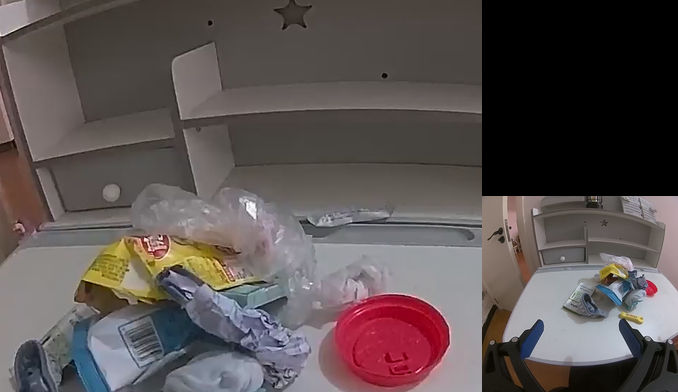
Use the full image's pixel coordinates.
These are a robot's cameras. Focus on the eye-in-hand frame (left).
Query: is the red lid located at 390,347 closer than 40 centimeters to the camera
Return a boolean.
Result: true
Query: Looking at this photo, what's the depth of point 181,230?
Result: Approximately 32.5 centimeters.
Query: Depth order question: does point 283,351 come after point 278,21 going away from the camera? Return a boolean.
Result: false
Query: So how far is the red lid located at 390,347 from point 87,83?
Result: The distance is about 63.8 centimeters.
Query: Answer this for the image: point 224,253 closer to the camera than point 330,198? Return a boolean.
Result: true
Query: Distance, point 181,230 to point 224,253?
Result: Somewhere around 3.7 centimeters.
